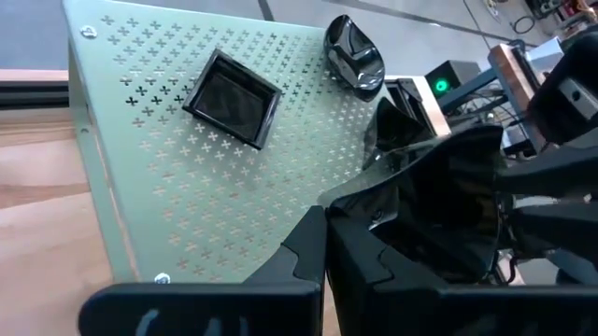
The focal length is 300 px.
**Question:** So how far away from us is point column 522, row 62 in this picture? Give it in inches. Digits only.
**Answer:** 50.9

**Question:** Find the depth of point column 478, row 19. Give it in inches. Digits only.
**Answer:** 137.7

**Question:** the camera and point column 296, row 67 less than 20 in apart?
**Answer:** Yes.

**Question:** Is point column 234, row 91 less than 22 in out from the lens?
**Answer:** Yes.

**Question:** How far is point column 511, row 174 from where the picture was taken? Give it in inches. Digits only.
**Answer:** 5.5

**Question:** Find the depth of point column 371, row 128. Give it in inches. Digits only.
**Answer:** 11.8

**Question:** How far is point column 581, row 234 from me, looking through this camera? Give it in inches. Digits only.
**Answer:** 5.0

